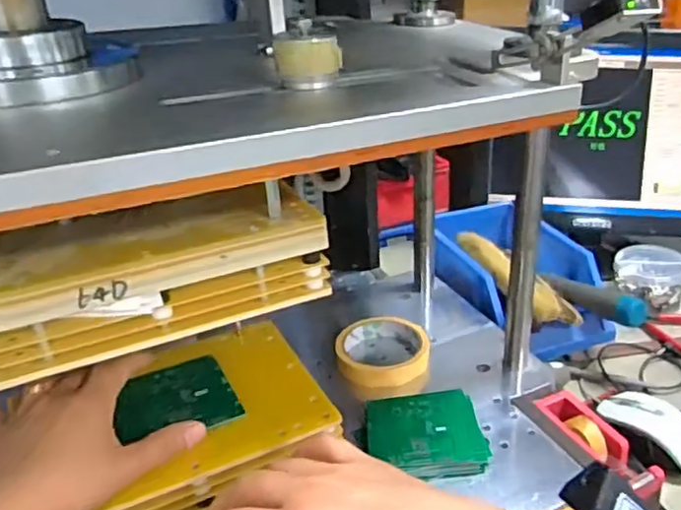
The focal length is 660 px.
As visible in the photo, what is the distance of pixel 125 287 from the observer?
0.359 metres

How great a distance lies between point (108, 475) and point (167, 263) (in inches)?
5.54

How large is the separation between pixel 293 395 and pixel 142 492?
116 millimetres

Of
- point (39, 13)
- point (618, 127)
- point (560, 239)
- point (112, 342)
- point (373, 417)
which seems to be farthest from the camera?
point (618, 127)

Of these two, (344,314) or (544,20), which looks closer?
(544,20)

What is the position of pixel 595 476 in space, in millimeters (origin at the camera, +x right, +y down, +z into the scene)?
(132, 114, 320)

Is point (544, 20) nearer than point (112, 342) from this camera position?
No

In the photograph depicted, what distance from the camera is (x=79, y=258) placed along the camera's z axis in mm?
365

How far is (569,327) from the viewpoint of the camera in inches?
28.01

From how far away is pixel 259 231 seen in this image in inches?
15.24

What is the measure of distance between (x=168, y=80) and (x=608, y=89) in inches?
26.20

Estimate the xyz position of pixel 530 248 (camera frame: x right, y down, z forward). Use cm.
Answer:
(17.4, -0.5, 57.9)

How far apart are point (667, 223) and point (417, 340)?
0.448 meters

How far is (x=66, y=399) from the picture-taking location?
1.388 feet

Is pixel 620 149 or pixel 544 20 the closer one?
pixel 544 20

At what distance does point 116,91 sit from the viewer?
0.446m

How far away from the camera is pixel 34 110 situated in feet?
1.423

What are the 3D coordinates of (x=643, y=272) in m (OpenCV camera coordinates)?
(0.424, 0.025, 0.869)

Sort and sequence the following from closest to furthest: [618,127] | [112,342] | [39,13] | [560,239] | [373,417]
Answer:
[112,342], [39,13], [373,417], [560,239], [618,127]

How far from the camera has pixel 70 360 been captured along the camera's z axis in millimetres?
370

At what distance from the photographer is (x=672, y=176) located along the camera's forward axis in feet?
2.947

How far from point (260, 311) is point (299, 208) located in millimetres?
66

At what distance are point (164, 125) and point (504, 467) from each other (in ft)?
1.187
